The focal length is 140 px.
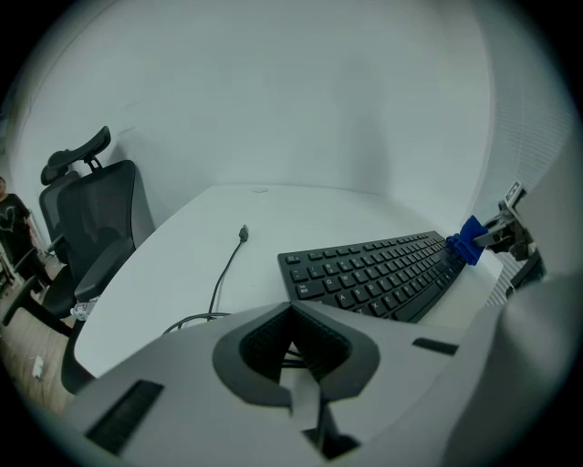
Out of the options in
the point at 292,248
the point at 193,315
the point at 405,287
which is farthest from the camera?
the point at 292,248

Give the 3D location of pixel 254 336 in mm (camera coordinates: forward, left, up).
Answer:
(61, 20, -54)

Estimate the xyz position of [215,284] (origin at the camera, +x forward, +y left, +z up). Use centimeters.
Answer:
(14.5, 8.9, -6.0)

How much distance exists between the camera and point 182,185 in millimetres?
482

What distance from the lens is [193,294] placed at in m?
0.129

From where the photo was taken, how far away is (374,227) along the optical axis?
0.296m

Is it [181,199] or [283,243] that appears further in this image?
[181,199]

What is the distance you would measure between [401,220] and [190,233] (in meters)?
0.536

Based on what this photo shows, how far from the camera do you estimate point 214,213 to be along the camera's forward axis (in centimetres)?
29.4

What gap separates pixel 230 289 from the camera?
14.3 centimetres

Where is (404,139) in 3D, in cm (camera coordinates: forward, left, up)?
(46.1, -52.9, 44.1)

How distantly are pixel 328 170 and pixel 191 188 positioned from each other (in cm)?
58.8

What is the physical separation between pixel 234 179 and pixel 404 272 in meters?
0.587

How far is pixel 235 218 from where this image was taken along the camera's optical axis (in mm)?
278

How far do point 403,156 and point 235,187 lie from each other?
770mm

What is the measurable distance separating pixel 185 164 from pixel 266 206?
430 millimetres

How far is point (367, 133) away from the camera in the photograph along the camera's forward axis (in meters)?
0.455

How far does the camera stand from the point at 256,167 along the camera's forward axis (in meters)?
0.498

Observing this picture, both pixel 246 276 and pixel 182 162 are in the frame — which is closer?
pixel 246 276

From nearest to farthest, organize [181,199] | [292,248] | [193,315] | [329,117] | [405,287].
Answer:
[193,315] → [405,287] → [292,248] → [329,117] → [181,199]

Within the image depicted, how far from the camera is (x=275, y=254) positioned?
0.650ft

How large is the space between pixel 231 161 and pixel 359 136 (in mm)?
524

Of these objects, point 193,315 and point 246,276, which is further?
point 246,276
